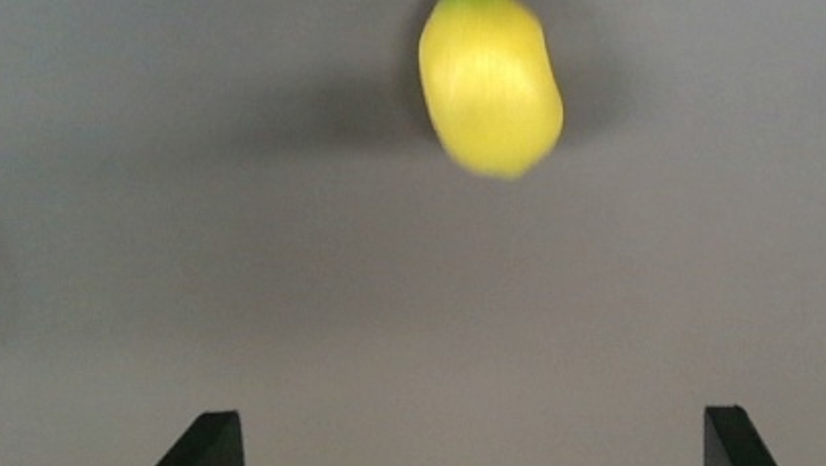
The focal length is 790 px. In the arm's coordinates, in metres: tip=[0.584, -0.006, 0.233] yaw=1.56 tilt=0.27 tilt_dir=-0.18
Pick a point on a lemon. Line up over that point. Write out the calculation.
Lemon: pixel (492, 98)
Where the gripper would land: (517, 107)
Gap right in the image ≈ -0.011 m
Gap up in the image ≈ 0.004 m
Image right, in the arm's axes = (cos(yaw), sin(yaw)) = (cos(1.56), sin(1.56)) = (0.011, 1.000)
Image up, in the arm's axes = (-sin(yaw), cos(yaw)) = (-1.000, 0.011)
Move = gap right × image right + gap up × image up = -0.011 × (0.011, 1.000) + 0.004 × (-1.000, 0.011) = (-0.004, -0.011) m
Goal = tip + move = (0.584, -0.006) + (-0.004, -0.011) = (0.580, -0.017) m
Length of the move = √((-0.004)² + (-0.011)²) = 0.012 m
Lined up before moving (within 0.02 m)? 0.012 < 0.02, so yes
